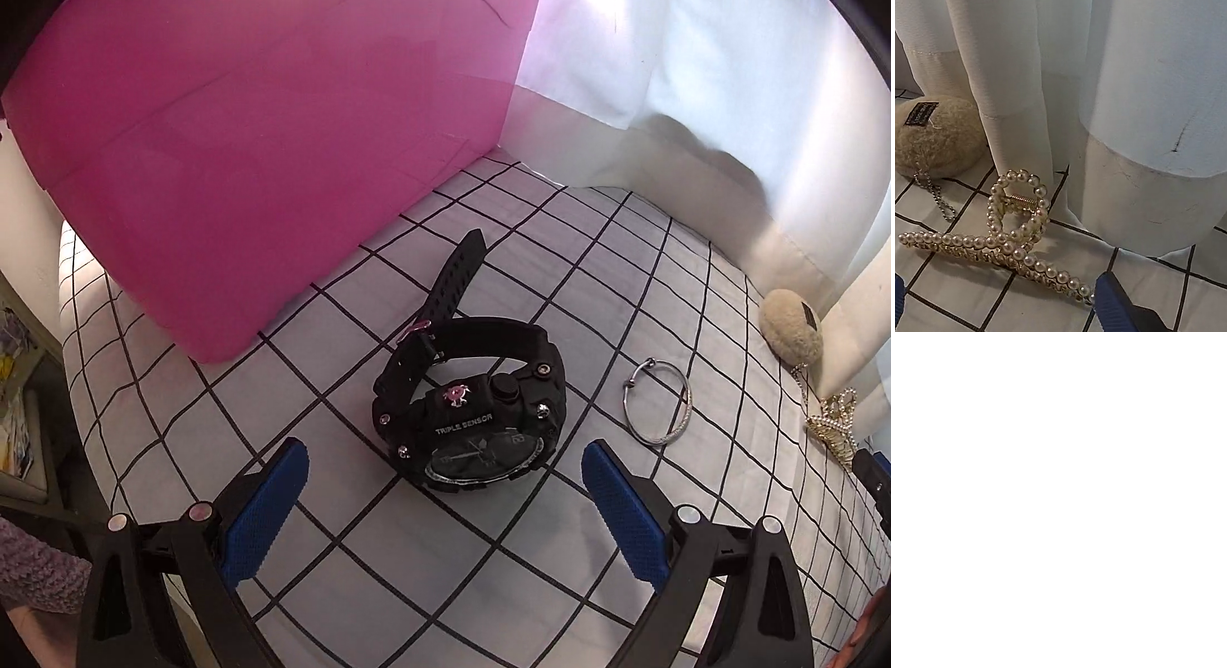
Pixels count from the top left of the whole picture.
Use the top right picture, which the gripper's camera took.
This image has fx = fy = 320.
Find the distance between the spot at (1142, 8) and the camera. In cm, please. Estimated at 8.8 cm.
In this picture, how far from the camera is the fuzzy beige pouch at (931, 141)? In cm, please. About 17.7 cm.
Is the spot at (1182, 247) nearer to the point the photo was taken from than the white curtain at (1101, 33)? no
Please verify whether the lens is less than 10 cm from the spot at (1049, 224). no
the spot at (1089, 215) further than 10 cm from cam yes
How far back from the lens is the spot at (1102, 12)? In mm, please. It's about 103 mm away.
